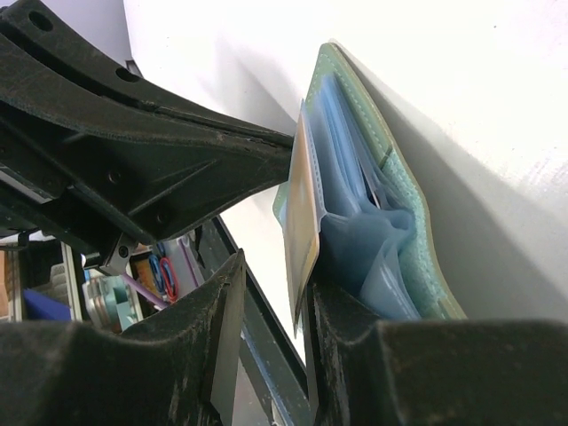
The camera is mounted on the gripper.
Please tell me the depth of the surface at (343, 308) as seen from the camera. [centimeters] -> around 8.7 cm
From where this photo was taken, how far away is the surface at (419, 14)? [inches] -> around 3.7 in
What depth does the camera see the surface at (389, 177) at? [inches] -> around 4.1 in
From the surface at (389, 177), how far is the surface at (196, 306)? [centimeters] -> around 6.6 cm
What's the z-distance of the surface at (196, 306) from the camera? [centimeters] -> around 8.9 cm
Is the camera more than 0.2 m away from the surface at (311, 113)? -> no
